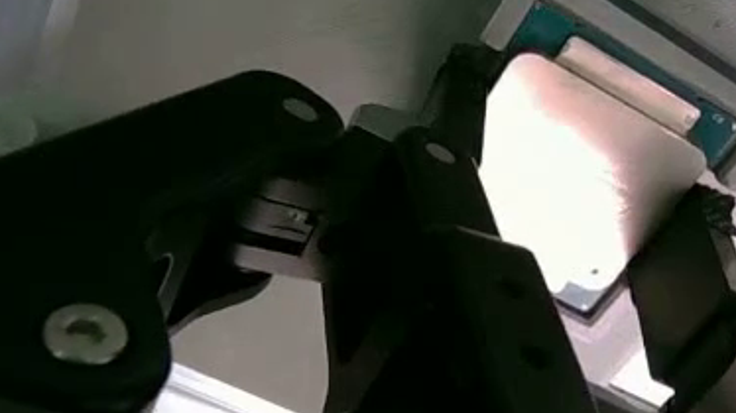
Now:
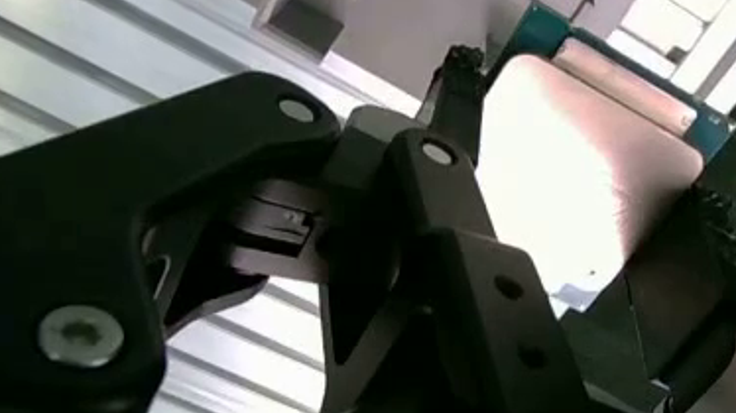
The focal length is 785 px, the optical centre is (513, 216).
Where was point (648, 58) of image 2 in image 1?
hidden
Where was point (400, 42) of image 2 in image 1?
[257, 332]
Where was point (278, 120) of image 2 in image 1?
on the gripper
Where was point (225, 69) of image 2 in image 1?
out of view
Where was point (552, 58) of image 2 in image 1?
moved
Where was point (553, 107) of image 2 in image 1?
moved
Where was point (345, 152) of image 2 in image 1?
on the gripper
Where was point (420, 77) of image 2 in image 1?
[301, 383]
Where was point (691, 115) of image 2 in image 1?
moved
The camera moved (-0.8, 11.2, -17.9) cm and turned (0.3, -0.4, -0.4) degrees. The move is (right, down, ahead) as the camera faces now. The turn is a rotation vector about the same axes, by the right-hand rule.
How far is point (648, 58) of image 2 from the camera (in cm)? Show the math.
Match in image 1: hidden, so can't triangulate
Estimated depth ≈ 37.9 cm
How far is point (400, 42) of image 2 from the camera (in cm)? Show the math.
Match in image 1: (257, 332)
Lens distortion: small
Corrected for the turn = (257, 332) rotated by (-0.3, 0.4, 0.4) degrees = (262, 334)
Shift in y = 334 − 42 = 292 px
Pixels from centre = 334 − 216 = 118 px
Depth = (focal length × move down − pixels from centre × move ahead) ÷ shift = (785 × 11.2 − 118 × (-17.9)) ÷ 292 = (8792 − (-2112.2)) ÷ 292 = 10904.2 ÷ 292 = 37.3 cm
